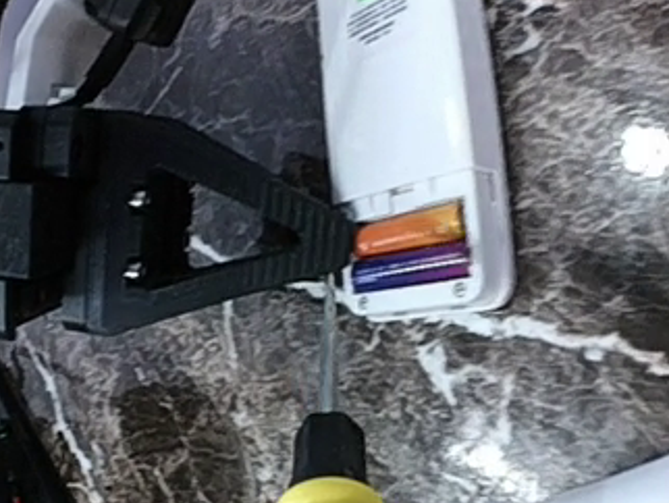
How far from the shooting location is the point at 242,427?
26.9 centimetres

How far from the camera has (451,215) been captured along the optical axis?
0.182 m

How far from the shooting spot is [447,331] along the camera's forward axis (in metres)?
0.201

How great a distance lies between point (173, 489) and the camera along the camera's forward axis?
305mm

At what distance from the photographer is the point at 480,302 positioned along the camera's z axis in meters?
0.179

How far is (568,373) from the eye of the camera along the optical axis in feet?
0.560

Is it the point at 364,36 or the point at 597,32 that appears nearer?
the point at 597,32

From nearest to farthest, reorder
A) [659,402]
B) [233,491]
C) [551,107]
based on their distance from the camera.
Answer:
[659,402] < [551,107] < [233,491]

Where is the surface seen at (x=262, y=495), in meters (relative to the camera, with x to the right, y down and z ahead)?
(-0.027, 0.092, 0.256)

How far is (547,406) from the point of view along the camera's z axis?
17.4 centimetres

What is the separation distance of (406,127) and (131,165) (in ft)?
0.252

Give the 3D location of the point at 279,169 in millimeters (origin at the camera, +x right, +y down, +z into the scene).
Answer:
(-20, -31, 264)

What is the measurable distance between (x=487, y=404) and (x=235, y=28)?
0.195m

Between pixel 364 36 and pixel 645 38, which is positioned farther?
pixel 364 36

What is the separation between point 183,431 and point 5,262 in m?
0.145

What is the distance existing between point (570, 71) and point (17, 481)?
1.407 ft

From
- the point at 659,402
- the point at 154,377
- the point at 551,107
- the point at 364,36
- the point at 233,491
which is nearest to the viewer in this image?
the point at 659,402

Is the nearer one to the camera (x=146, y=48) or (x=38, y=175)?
(x=38, y=175)

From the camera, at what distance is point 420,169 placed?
19.1 centimetres

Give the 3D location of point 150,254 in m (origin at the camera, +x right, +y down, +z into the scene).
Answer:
(-0.054, 0.000, 0.206)

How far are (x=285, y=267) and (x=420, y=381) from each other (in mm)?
52

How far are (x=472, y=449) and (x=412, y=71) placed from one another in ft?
0.351

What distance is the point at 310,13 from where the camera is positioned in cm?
25.9
